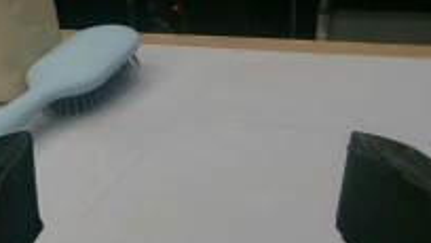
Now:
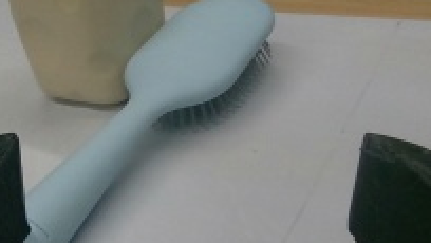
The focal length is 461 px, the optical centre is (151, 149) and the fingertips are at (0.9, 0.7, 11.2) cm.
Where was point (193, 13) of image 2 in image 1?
[81, 36]
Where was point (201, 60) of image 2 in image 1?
[81, 64]
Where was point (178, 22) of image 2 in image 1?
[69, 41]
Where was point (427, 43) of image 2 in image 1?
[251, 62]
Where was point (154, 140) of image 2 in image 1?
[46, 122]
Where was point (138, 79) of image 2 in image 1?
[35, 76]
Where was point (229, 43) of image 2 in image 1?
[102, 53]
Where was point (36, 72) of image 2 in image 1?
out of view
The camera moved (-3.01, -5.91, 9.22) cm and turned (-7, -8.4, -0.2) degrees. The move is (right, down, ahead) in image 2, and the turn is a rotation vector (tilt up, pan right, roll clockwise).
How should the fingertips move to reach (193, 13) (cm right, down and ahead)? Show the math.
In image 1: (81, 36)
Lens distortion: small
Without the rotation = (81, 36) rotated by (7, 8.4, 0.2) degrees = (148, -24)
Parallax in x = 148 - 193 = -45 px
Pixels from centre = 148 - 151 = -3 px
Depth = (focal length · move right - pixels from centre · move ahead) / parallax = (461 · (-3.01) - (-3) · 9.22) / (-45) = (-1387.61 - (-27.66)) / (-45) = -1359.95 / (-45) = 30.2 cm
Right of the camera = (x - centre x) · depth / focal length = (193 - 151) · 30.2 / 461 = 2.8 cm
Down from the camera = (y - centre y) · depth / focal length = (13 - 149) · 30.2 / 461 = -8.9 cm
From the fingertips = (right, down, depth) - fingertips = (2.8, -8.9, 30.2) - (0.9, 0.7, 11.2) = (1.9, -9.6, 19.0) cm
Would closing now pinch that exact spot? no
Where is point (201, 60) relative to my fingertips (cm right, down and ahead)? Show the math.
In image 1: (81, 64)
Lens distortion: small
Without the rotation = (81, 64) rotated by (7, 8.4, 0.2) degrees = (149, 5)
Parallax in y = 5 - 60 = -55 px
Pixels from centre = 5 - 149 = -144 px
Depth = (focal length · move down - pixels from centre · move ahead) / parallax = (461 · (-5.91) - (-144) · 9.22) / (-55) = (-2724.51 - (-1327.68)) / (-55) = -1396.83 / (-55) = 25.4 cm
Right of the camera = (x - centre x) · depth / focal length = (201 - 151) · 25.4 / 461 = 2.8 cm
Down from the camera = (y - centre y) · depth / focal length = (60 - 149) · 25.4 / 461 = -4.9 cm
From the fingertips = (right, down, depth) - fingertips = (2.8, -4.9, 25.4) - (0.9, 0.7, 11.2) = (1.9, -5.6, 14.2) cm
Would closing now pinch that exact spot? no
